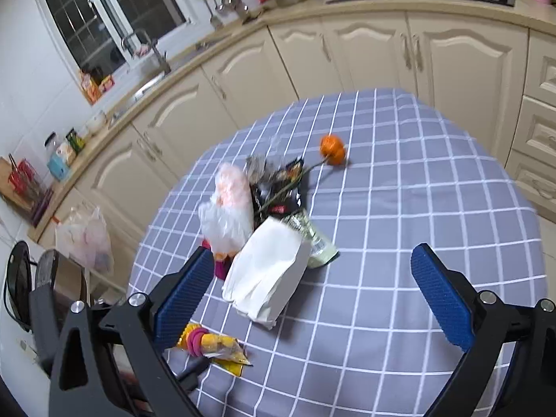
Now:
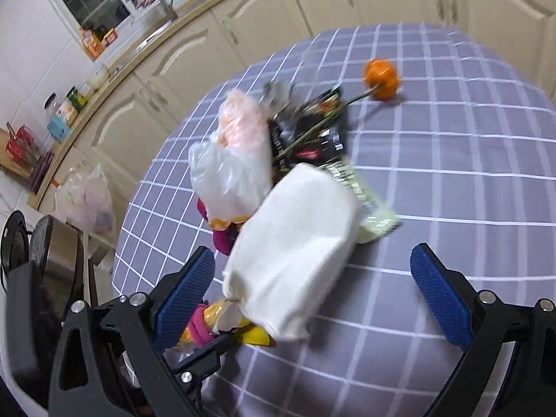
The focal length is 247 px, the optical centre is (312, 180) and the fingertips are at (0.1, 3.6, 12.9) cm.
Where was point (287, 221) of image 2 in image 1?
[261, 253]
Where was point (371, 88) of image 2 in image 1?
[324, 158]
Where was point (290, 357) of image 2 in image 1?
[267, 346]
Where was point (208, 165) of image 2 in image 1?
[211, 218]
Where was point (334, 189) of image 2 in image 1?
[288, 233]
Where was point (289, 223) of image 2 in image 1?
[262, 254]
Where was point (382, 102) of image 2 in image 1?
[334, 167]
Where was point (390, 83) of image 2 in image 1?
[338, 153]
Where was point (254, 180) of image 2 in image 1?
[241, 227]
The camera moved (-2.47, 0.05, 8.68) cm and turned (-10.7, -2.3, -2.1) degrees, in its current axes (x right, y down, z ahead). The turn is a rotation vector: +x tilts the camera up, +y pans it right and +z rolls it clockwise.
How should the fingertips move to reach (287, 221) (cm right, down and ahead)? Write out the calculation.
Same point in image 1: (261, 253)
Lens distortion: too large to triangulate
Estimated depth ≈ 13.1 cm
Right of the camera = (x - centre x) · depth / focal length = (287 - 312) · 13.1 / 247 = -1.3 cm
Down from the camera = (y - centre y) · depth / focal length = (221 - 180) · 13.1 / 247 = 2.2 cm
Offset = (right, down, depth) - fingertips = (-1.3, 2.2, 13.1) - (0.1, 3.6, 12.9) = (-1.4, -1.4, 0.2) cm
Between the fingers? maybe
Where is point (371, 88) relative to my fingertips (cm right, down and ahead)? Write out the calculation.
Same point in image 1: (324, 158)
Lens distortion: too large to triangulate
Estimated depth ≈ 21.3 cm
Right of the camera ≈ 5.5 cm
Down from the camera ≈ -8.6 cm
Offset = (right, down, depth) - fingertips = (5.5, -8.6, 21.3) - (0.1, 3.6, 12.9) = (5.4, -12.2, 8.4) cm
Between the fingers? no
